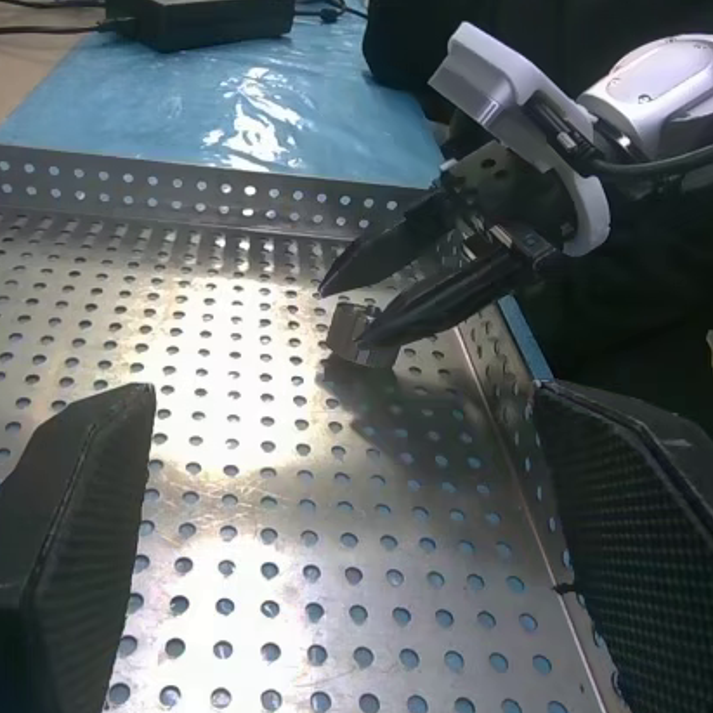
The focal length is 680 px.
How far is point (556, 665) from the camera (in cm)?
21.3
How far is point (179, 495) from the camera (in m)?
0.252
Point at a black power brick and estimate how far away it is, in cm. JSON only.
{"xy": [174, 14], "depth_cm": 70.4}
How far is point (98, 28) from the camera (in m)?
0.707
